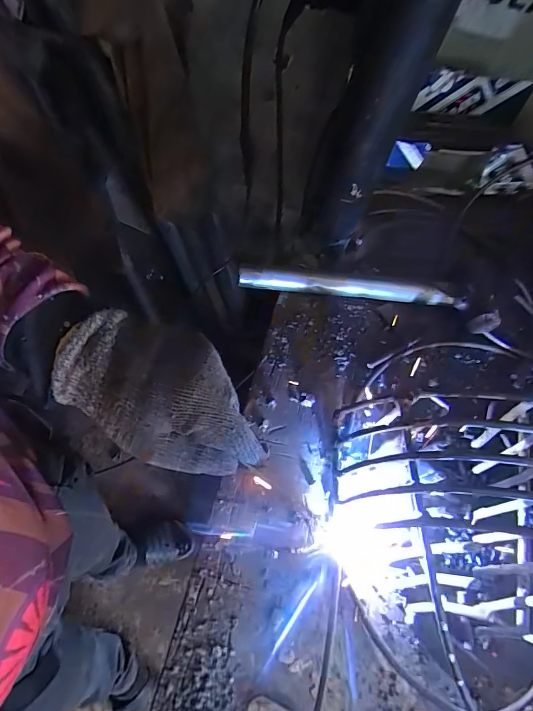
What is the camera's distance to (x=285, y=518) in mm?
298

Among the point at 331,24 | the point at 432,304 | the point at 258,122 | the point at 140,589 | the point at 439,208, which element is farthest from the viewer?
the point at 140,589

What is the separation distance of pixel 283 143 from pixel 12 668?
101.3 centimetres

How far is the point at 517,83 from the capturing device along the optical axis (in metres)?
0.474

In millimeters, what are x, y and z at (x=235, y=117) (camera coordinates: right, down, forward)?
(-64, -486, 821)

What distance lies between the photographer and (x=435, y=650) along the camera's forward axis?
0.272 meters

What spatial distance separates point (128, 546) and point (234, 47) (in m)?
1.064

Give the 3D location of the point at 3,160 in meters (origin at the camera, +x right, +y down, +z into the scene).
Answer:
(-0.354, -0.262, 0.541)

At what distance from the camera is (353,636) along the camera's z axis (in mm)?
267

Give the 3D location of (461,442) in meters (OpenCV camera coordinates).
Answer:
(0.167, 0.075, 0.344)

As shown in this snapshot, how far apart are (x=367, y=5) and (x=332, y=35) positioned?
0.337ft

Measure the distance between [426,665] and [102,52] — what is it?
845 millimetres

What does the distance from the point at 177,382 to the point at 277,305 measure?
0.524ft

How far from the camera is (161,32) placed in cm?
61.6

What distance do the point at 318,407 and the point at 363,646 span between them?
0.552 feet

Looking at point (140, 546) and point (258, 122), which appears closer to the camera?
point (258, 122)

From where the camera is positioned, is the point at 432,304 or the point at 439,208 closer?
the point at 432,304

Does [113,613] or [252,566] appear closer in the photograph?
[252,566]

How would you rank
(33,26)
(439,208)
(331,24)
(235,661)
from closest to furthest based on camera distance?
(235,661) < (439,208) < (331,24) < (33,26)

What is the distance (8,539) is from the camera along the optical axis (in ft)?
0.819

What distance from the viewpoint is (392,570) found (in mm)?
291

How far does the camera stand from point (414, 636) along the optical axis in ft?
0.900

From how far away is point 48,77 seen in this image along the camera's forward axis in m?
0.793
